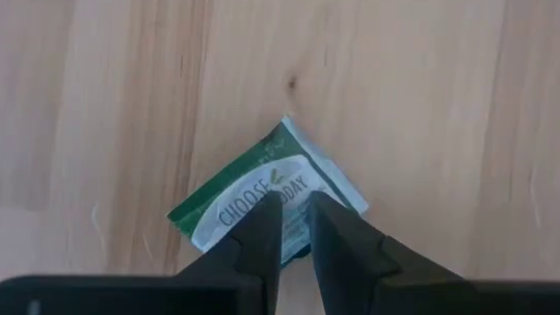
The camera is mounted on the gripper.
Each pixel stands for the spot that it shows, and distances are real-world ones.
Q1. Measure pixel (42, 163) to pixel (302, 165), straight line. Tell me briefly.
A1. That's roughly 7.7 cm.

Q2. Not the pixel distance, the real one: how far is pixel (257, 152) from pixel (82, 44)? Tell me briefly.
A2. I get 6.1 cm.

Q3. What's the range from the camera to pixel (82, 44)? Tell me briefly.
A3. About 9.6 cm.

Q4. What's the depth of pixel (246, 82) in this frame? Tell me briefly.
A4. Approximately 9.9 cm.

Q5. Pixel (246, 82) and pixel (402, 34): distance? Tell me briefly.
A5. That's roughly 4.8 cm.

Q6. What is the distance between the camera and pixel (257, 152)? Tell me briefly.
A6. Around 9.2 cm.

